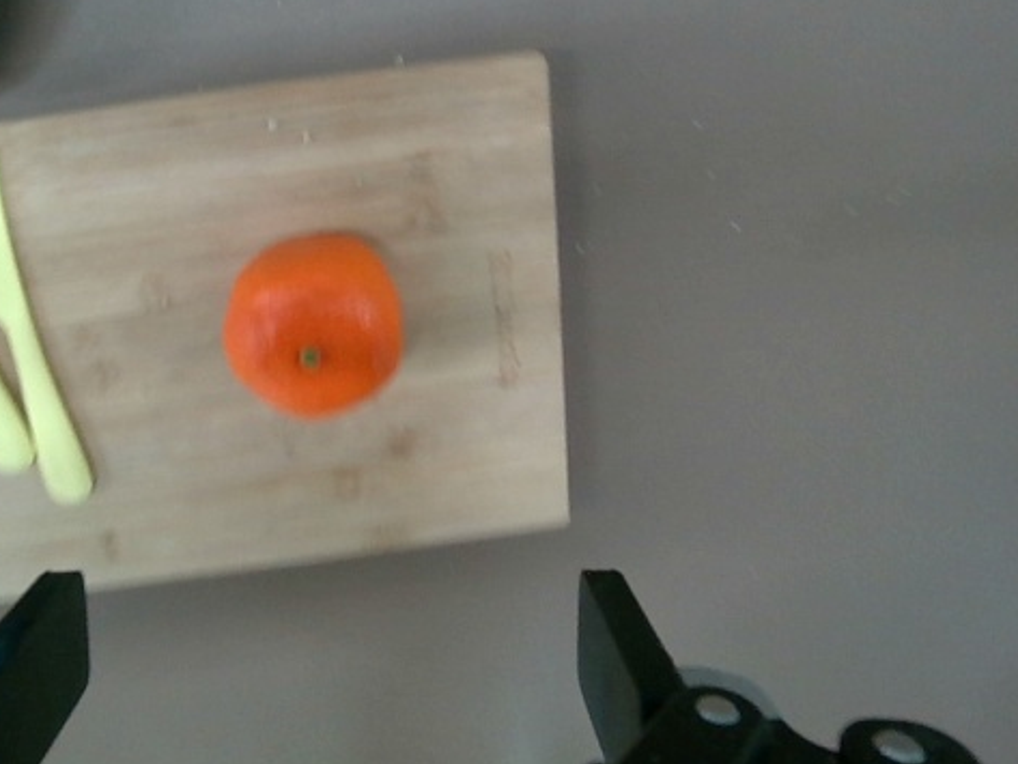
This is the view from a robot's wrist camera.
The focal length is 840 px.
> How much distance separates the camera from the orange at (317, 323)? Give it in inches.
That's 12.5 in.
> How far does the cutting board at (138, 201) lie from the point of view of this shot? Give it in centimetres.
35.0 cm.
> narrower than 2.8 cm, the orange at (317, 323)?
no
